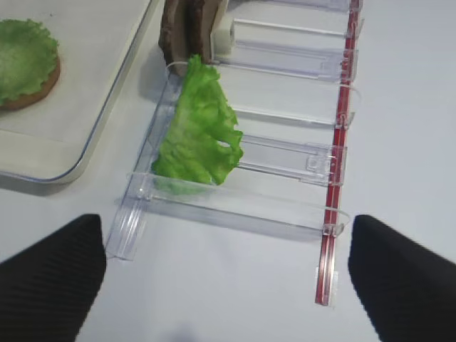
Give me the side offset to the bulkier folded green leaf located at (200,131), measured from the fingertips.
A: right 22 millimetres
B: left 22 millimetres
B: left 22 millimetres
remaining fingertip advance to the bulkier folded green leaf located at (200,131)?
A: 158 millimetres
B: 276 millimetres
A: 158 millimetres
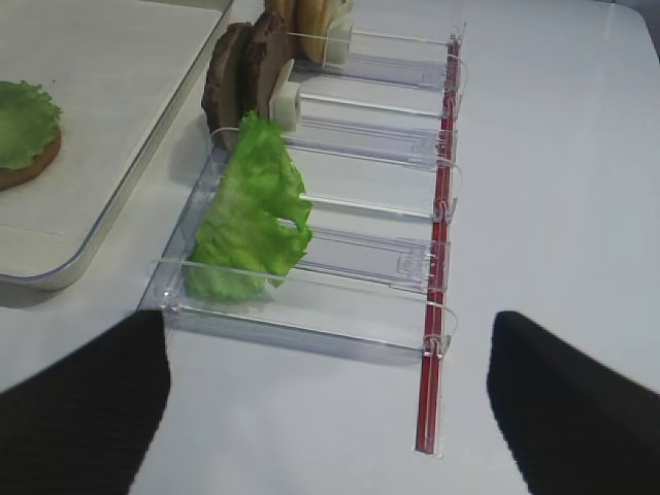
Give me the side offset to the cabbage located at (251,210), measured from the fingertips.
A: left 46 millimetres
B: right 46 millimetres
A: left 46 millimetres
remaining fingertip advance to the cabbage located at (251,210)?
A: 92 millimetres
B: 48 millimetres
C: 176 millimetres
C: 176 millimetres
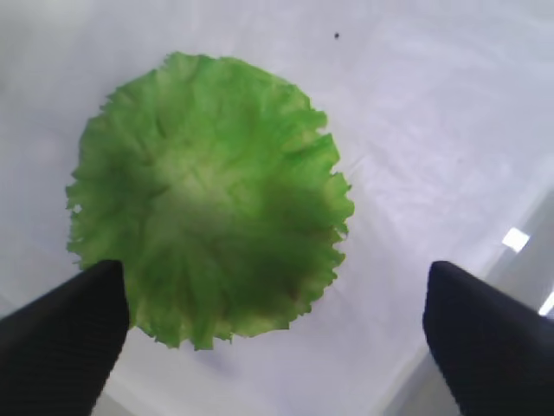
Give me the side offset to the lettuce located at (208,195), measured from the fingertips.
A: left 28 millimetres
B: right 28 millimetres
A: left 28 millimetres
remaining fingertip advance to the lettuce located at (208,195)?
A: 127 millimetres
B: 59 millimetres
B: 59 millimetres
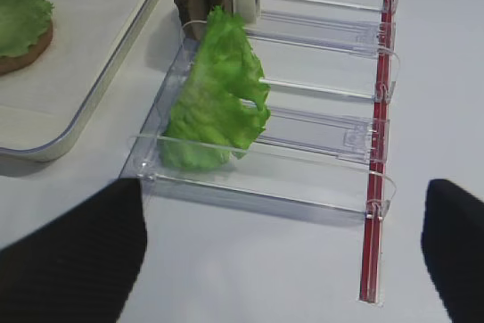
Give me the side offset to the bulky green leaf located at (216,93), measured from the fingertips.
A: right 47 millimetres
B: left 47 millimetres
B: left 47 millimetres
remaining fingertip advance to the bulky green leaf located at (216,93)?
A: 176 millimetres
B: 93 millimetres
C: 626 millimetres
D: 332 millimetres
A: 176 millimetres
